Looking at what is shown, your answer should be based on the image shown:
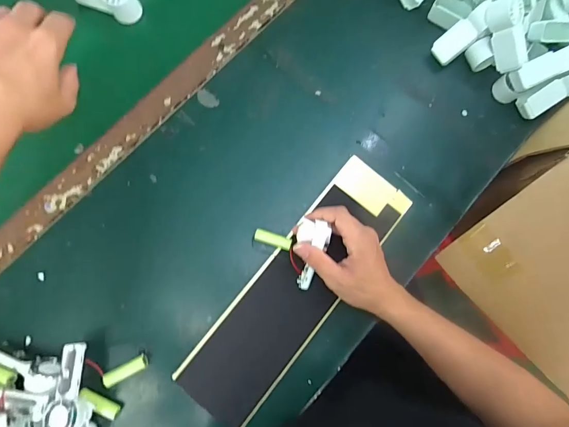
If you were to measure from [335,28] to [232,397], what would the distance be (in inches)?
21.12

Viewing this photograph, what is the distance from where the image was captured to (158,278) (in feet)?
1.566

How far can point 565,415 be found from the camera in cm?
34.1

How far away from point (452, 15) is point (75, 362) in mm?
666

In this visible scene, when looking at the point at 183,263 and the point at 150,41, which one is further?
the point at 150,41

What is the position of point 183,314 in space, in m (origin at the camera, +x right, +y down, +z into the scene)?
(-0.132, 0.133, 0.471)

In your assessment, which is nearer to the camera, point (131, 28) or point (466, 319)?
point (466, 319)

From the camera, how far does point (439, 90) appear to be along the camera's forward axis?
0.509 meters

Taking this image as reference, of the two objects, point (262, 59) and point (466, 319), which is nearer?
point (466, 319)

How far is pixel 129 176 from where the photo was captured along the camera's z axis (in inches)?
19.08

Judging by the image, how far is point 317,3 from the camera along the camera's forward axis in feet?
1.704

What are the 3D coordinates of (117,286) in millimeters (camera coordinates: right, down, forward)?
(-216, 95, 471)

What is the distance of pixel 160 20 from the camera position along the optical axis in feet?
1.769

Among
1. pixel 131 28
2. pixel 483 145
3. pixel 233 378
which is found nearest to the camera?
pixel 233 378

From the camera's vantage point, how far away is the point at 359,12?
1.702 feet

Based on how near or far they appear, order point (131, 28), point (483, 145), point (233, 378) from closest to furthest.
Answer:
point (233, 378)
point (483, 145)
point (131, 28)

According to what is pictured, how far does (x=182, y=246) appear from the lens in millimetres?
484

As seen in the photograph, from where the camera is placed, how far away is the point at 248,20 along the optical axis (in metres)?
0.515

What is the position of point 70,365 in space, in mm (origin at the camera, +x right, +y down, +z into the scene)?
(-245, 176, 422)

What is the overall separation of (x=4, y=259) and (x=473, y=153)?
65.4cm

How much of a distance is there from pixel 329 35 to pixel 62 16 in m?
0.335

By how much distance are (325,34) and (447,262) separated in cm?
38.0

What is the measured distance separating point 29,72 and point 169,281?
10.75 inches
